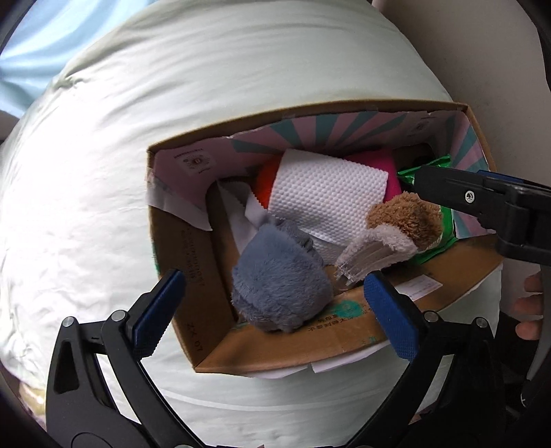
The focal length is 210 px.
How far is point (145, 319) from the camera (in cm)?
6.9
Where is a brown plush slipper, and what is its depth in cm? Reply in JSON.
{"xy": [403, 221], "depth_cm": 13.1}
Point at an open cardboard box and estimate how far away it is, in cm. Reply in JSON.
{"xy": [214, 348], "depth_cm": 13.9}
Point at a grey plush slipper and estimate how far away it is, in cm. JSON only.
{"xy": [279, 293], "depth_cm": 12.9}
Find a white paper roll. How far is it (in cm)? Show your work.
Pixel: (327, 193)
Endpoints: (271, 192), (364, 219)
Size in the image = √((364 − 271)² + (219 − 192)²) = 97 px
Physical size ≈ 7.8 cm
Depth = focal length × physical size / size in the image = 210 × 7.8 / 97 = 16.9 cm
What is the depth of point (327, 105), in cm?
13.8
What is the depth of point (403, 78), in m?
0.24
